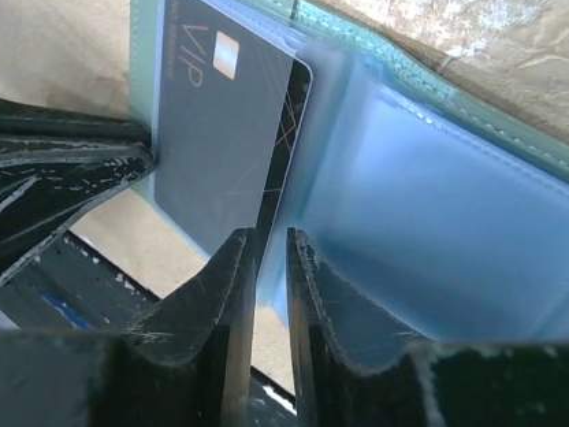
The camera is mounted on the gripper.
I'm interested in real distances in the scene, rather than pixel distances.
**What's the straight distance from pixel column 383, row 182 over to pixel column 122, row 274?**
approximately 16.9 cm

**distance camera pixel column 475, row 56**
approximately 11.0 cm

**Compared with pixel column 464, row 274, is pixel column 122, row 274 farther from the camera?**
yes

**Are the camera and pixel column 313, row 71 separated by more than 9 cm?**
yes

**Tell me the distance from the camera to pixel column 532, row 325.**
approximately 12.0 cm

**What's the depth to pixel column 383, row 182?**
approximately 12.6 cm

